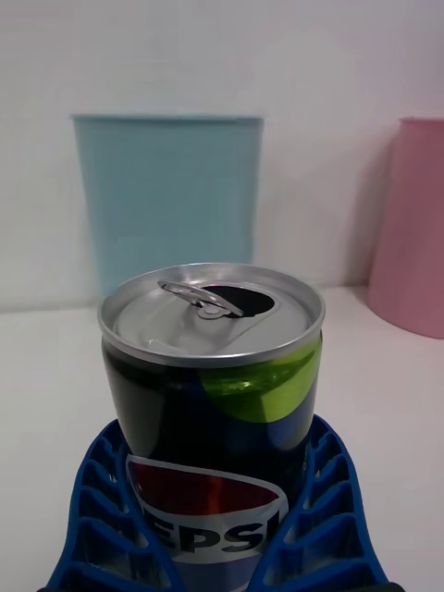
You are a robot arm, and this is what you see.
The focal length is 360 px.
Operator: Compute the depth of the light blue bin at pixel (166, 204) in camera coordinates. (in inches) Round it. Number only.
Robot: 10
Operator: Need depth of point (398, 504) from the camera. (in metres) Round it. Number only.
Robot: 0.23
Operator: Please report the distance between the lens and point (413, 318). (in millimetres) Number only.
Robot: 403
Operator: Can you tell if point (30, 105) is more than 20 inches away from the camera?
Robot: no
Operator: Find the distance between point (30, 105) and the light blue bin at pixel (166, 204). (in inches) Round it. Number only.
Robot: 9
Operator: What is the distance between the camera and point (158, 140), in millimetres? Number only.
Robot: 240
